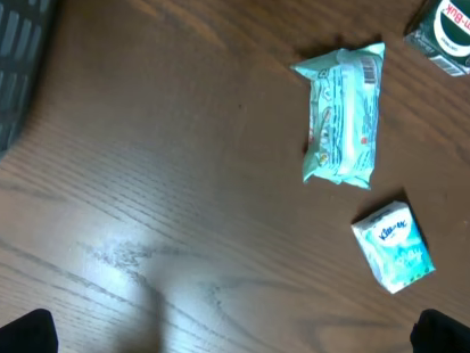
**Question:** Exceeds 7 centimeters in width: the small teal packet located at (394, 246)? Write 1 for yes and 0 for no.
**Answer:** 0

**Question:** Figure out the length of the small teal packet located at (394, 246). I need it in centimetres.
**Answer:** approximately 7.6 centimeters

**Question:** What's the spatial distance between the round green-and-white packet located at (456, 29) and the long teal packet located at (343, 113)? I need it in centimetres.
**Answer:** approximately 12.0 centimeters

**Question:** Let me know the depth of the small teal packet located at (394, 246). I need it in centimetres.
**Answer:** approximately 34.1 centimeters

